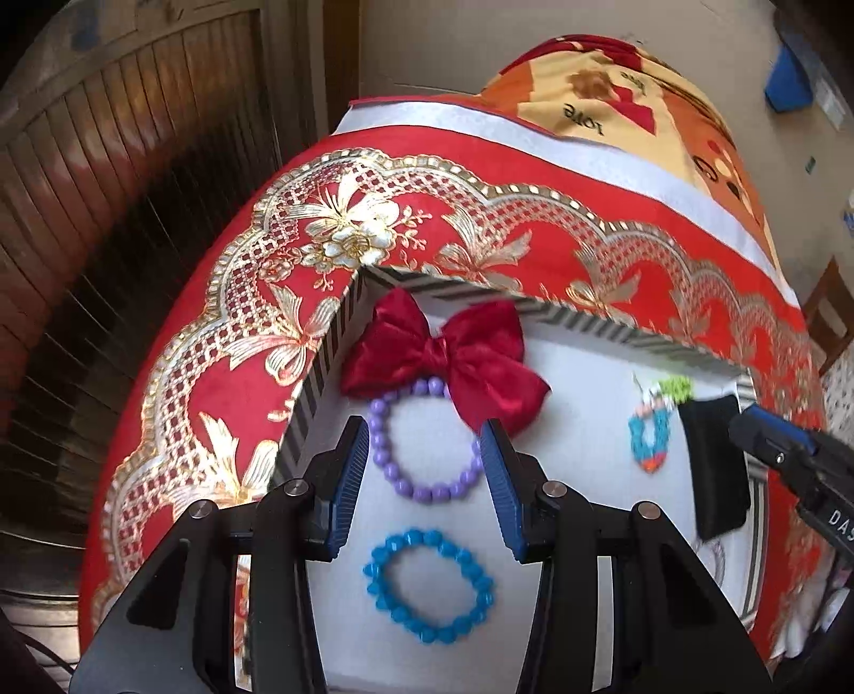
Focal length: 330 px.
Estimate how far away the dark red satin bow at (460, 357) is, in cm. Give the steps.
Actual size ~ 10.1 cm
Edge pixels: (365, 330), (542, 380)
Apparent size = sqrt((542 - 365)**2 + (380 - 330)**2) = 184 px
Distance = focal length * actual size / apparent size = 330 * 10.1 / 184 = 18.1 cm
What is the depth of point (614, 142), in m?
0.258
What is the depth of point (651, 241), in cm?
24.0
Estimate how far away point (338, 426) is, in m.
0.166
